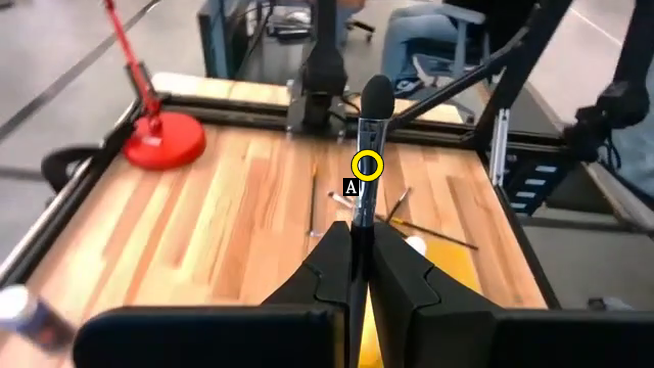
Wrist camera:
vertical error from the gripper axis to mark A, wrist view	Up by 28 mm
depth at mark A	96 mm
